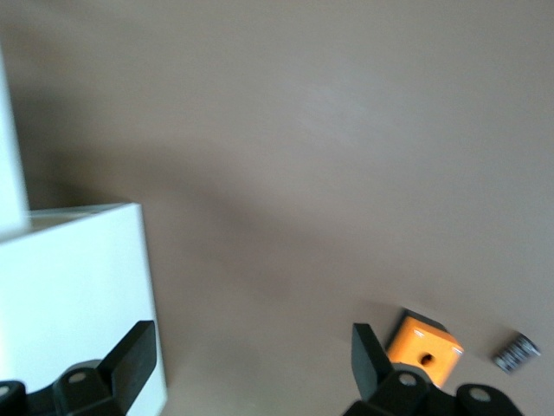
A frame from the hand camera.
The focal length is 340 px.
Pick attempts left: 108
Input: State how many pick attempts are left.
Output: 108 pick attempts
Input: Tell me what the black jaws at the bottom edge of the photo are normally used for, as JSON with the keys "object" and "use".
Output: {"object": "gripper jaws", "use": "grasping and holding objects"}
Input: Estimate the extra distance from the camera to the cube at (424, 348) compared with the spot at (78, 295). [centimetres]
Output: 9.5 cm
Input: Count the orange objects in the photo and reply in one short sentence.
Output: There is one orange object.
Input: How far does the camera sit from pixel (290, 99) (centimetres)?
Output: 48.8 cm
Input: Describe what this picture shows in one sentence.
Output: A black gripper is seen above a plain greyish-brown surface, with a white box-like object on the left and an orange and black block beside a small dark item with pale markings on the right.
